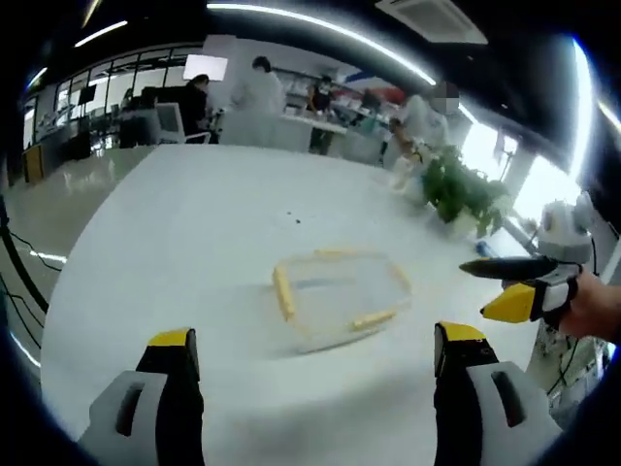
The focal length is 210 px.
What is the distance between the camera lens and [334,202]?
0.578 metres

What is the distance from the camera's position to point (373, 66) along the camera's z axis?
3.755m

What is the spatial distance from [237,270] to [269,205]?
0.711ft

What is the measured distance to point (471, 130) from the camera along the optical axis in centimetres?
392.2

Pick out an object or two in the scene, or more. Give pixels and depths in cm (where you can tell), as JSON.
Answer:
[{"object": "clear plastic food container", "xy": [335, 299]}, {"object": "white table", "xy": [175, 243], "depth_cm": 29.5}]

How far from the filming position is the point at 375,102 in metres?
3.568

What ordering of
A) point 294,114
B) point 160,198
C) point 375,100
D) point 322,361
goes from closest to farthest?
point 322,361, point 160,198, point 375,100, point 294,114

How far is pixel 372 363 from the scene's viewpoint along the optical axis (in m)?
0.225

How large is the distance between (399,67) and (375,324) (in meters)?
5.605

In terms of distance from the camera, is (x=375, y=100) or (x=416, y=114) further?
(x=375, y=100)

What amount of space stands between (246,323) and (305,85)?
4963 millimetres

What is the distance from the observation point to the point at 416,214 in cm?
71.6

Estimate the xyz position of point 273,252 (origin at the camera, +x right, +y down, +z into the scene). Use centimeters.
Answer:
(-7.5, 3.5, 35.0)

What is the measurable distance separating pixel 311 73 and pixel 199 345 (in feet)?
16.875

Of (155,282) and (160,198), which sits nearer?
(155,282)

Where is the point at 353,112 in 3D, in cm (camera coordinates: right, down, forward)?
(88.7, -288.0, 426.0)

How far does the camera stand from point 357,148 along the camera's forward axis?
9.006 feet

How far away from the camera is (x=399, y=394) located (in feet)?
0.618
